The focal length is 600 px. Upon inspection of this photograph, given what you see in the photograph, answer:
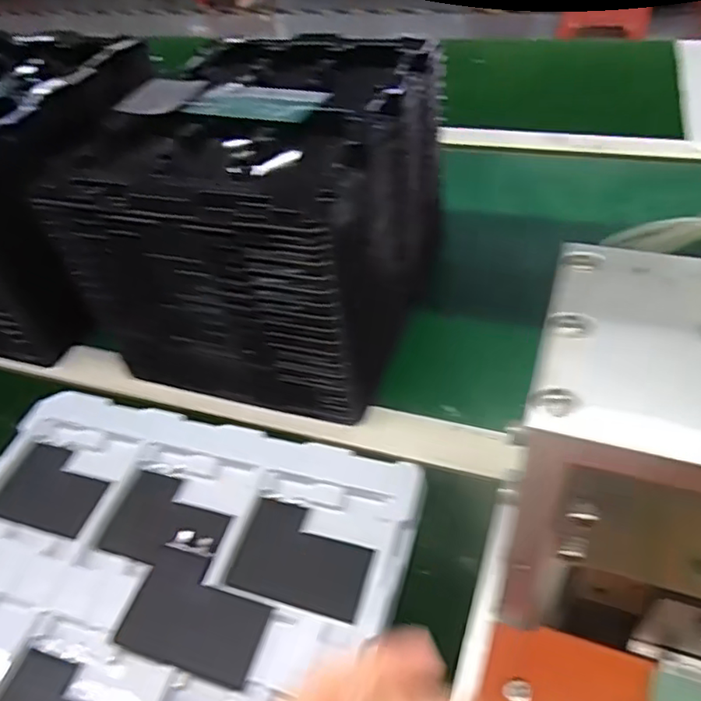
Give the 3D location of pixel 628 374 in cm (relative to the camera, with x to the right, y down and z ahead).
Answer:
(7.6, 0.6, 16.4)

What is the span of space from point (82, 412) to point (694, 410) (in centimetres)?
45.1

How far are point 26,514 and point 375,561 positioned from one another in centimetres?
27.2

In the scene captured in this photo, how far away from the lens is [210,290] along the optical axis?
0.412 metres

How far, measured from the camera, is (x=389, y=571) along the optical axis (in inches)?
14.55

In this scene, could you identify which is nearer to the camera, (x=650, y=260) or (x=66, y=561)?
(x=650, y=260)

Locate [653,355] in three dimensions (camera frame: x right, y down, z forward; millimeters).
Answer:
(85, 1, 168)

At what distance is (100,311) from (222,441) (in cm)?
14.5

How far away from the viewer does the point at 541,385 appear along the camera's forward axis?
0.541 ft

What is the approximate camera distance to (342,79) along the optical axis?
1.555ft

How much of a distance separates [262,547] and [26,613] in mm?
151

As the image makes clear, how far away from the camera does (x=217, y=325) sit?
429mm

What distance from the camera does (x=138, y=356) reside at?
50.3 cm

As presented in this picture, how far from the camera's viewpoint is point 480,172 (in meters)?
0.664

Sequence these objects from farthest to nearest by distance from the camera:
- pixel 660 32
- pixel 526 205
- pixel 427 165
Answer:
pixel 660 32 → pixel 526 205 → pixel 427 165

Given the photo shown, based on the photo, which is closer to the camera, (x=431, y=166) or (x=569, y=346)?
(x=569, y=346)

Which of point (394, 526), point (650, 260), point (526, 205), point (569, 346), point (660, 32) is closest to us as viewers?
point (569, 346)

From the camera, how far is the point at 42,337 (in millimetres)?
530

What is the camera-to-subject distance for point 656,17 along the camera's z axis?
2365 mm

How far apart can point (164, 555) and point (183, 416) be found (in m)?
0.122

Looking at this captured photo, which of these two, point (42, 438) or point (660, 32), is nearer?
point (42, 438)

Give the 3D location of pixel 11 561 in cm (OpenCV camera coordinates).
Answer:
(-22.6, 14.0, 40.0)

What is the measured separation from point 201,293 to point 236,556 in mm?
178
